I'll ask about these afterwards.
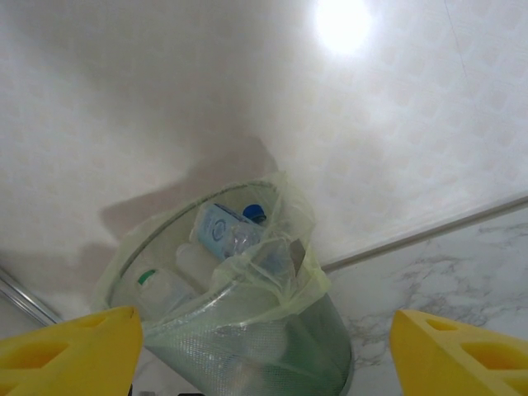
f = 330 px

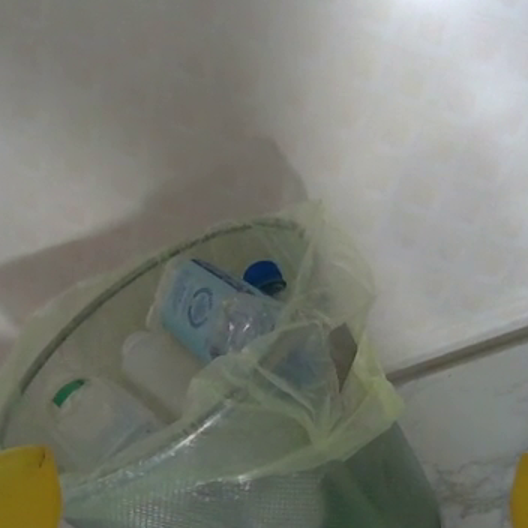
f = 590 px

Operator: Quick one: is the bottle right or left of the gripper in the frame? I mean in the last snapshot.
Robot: Left
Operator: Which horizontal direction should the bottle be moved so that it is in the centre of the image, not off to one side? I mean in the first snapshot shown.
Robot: Right
